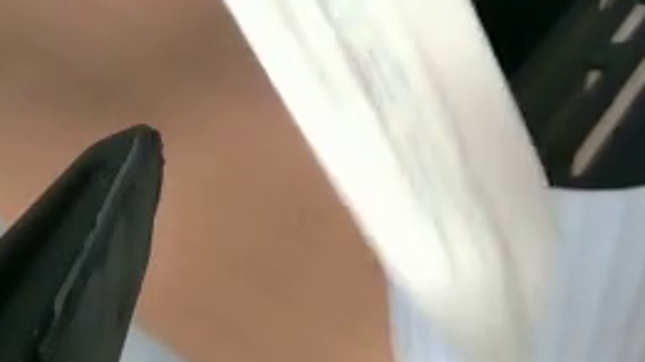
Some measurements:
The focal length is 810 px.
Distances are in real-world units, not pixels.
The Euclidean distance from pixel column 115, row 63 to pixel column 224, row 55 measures 0.088 meters.
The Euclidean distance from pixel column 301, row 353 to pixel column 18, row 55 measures 0.381 meters.
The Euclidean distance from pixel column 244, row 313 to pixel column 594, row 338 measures 0.241 meters.
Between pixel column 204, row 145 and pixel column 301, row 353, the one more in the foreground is pixel column 301, row 353.
